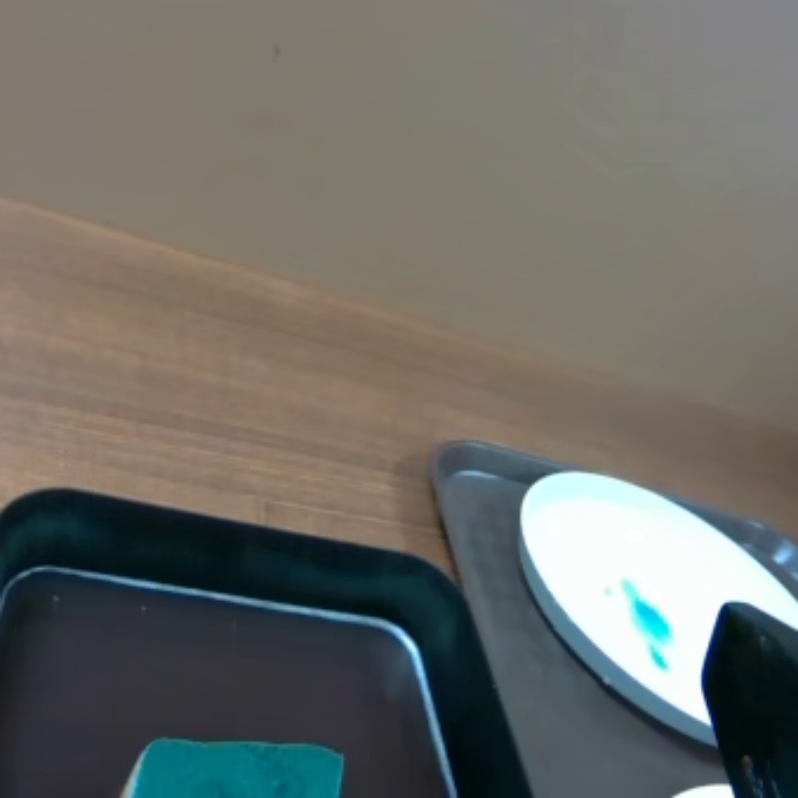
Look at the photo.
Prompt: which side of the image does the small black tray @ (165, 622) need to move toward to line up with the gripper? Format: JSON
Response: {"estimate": "right"}

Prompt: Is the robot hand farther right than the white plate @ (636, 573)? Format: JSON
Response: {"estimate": false}

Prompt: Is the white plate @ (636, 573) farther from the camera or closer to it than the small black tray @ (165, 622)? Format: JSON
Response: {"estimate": "farther"}

